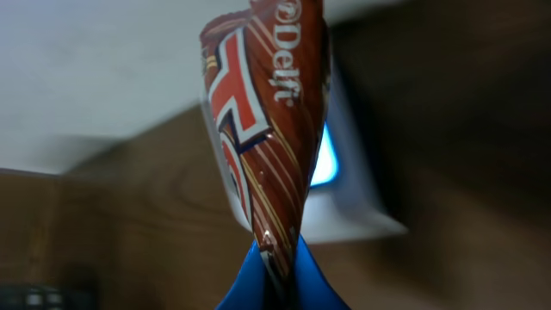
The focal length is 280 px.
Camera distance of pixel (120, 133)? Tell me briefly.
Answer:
Close to 430 millimeters.
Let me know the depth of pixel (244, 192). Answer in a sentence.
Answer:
It's roughly 74 millimeters from the lens.
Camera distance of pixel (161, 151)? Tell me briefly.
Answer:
Depth: 374 millimeters.
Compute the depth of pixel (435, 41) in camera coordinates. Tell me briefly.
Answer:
Roughly 179 millimeters from the viewpoint.
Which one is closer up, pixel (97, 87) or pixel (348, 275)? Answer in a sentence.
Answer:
That would be pixel (348, 275).
